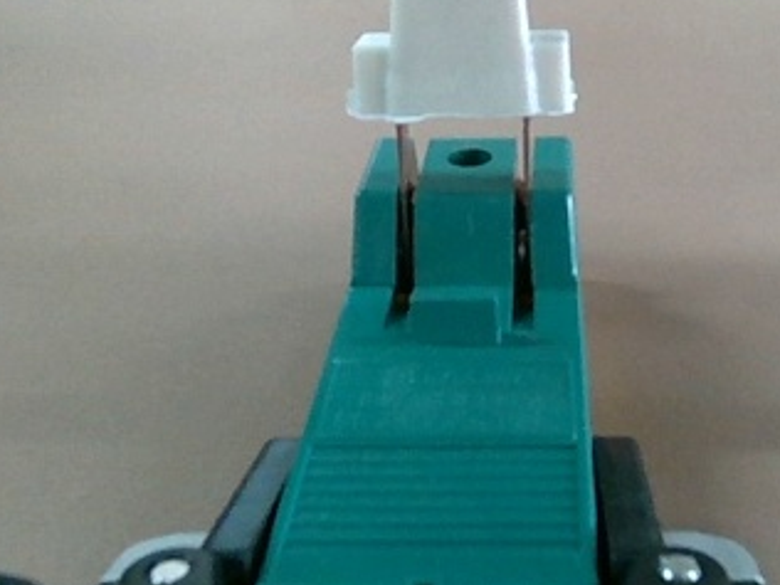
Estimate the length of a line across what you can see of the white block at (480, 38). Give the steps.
Actual span: about 3.8 cm
Edge pixels: (357, 42), (567, 36)
Span in the image = sqrt((567 - 357)^2 + (42 - 36)^2) = 210 px
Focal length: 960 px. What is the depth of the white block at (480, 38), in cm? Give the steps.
Depth = focal length * actual span / span in the image = 960 * 3.8 / 210 = 17.4 cm
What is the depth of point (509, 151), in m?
0.192
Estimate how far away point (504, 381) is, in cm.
15.2
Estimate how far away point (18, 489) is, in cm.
17.8
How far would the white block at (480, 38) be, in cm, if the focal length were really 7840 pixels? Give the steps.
Depth = focal length * actual span / span in the image = 7840 * 3.8 / 210 = 141.9 cm
